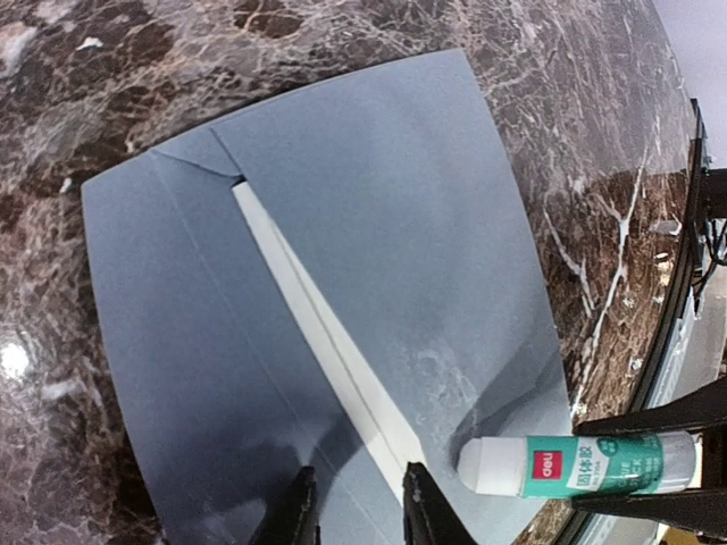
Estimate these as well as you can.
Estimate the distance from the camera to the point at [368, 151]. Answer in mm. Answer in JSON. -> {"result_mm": 105}
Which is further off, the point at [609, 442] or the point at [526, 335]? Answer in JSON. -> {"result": "point at [526, 335]"}
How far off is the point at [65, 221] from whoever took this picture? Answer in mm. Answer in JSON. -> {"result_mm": 69}
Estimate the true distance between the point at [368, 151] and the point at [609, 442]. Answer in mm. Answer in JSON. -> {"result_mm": 122}
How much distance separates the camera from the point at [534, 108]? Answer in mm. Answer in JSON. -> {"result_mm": 148}
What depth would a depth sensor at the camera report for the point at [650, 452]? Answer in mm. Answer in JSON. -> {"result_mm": 92}
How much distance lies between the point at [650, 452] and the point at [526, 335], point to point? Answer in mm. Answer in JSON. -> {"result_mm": 68}
